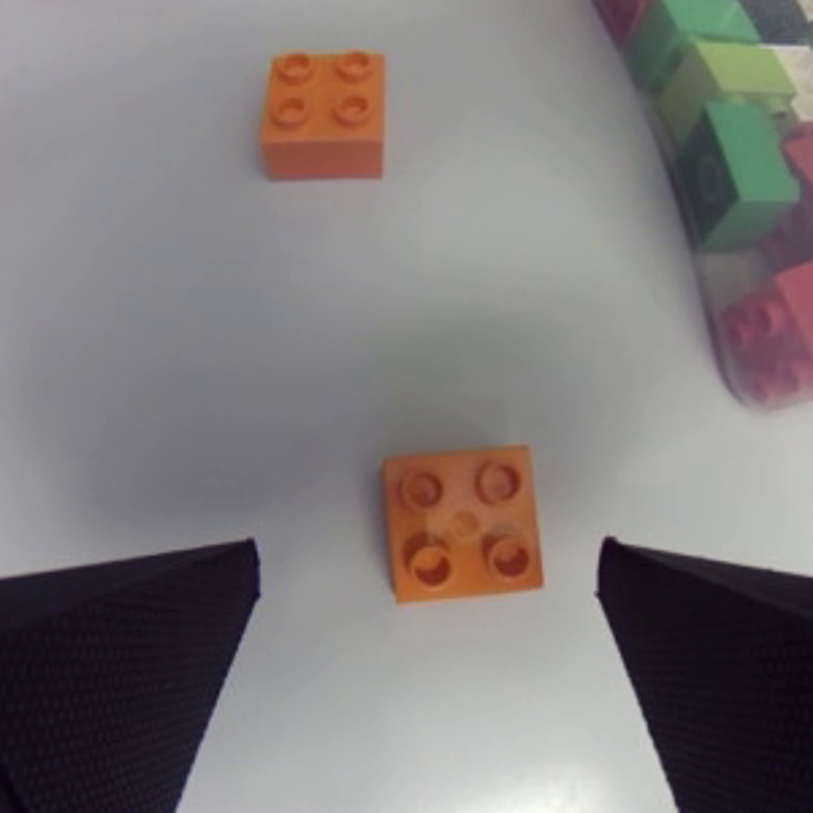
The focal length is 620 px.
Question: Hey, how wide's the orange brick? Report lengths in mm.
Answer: About 32 mm

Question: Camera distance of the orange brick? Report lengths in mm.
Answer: About 126 mm

